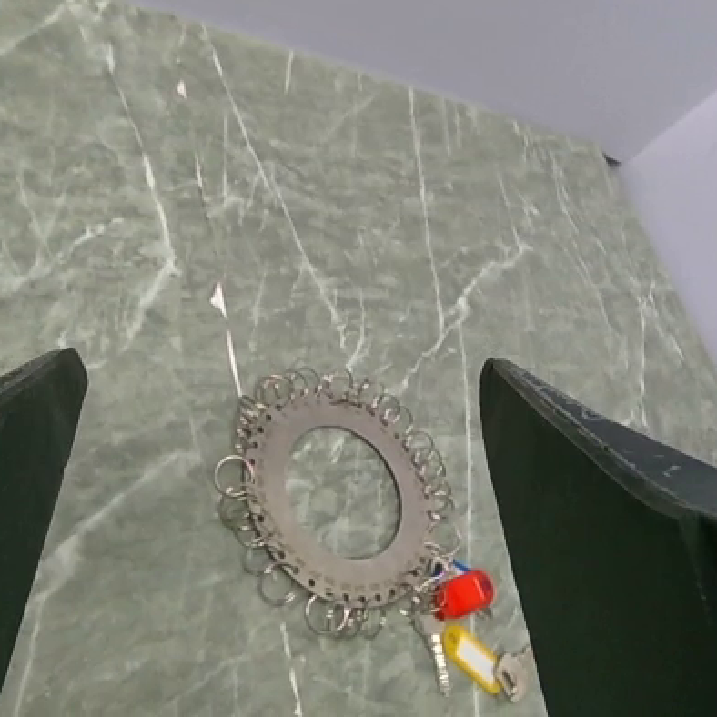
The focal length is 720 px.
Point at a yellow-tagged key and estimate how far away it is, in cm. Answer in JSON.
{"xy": [466, 652], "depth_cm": 43.0}
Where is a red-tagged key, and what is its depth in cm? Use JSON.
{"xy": [463, 594], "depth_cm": 44.3}
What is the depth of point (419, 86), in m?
0.77
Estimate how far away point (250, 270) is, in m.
0.51
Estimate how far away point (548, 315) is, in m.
0.67
